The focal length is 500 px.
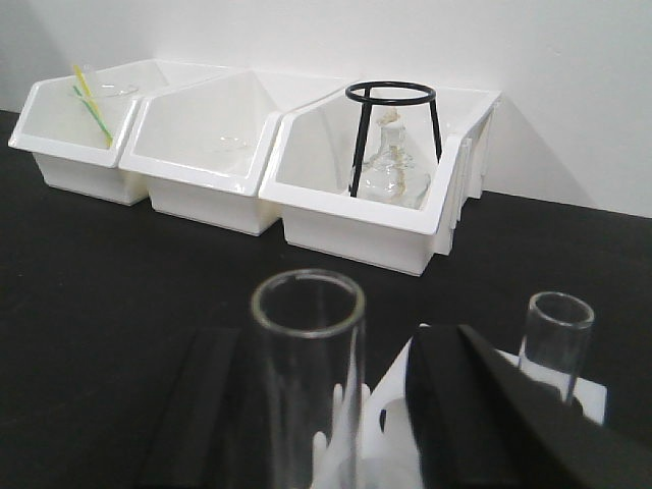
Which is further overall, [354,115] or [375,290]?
[354,115]

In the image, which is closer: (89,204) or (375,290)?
(375,290)

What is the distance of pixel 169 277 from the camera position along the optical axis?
16.21 inches

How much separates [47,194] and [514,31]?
52.4cm

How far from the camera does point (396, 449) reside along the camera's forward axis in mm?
151

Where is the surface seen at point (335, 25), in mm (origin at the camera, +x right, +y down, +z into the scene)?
(11, -229, 577)

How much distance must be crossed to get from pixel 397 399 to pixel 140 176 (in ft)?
1.444

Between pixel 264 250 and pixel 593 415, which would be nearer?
pixel 593 415

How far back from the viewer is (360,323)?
0.360 feet

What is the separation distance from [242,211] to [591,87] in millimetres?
355

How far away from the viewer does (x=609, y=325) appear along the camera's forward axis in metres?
0.362

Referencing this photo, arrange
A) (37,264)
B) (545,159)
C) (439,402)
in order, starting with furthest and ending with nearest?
(545,159) → (37,264) → (439,402)

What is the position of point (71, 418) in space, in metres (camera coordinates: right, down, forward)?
(-0.143, 0.108, 0.285)

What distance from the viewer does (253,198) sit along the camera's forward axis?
448mm

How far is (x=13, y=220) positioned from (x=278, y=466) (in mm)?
488

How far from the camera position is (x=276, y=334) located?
10.3 centimetres

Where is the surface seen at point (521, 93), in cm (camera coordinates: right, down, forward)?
(20.0, -13.7, 52.2)

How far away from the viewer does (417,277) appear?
0.413m

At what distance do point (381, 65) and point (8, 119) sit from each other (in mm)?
647

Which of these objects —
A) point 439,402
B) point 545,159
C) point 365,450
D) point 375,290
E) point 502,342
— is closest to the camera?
point 439,402

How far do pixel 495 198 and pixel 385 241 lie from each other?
21.0cm

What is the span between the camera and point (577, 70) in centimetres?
49.2

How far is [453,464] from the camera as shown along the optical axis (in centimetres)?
7.1
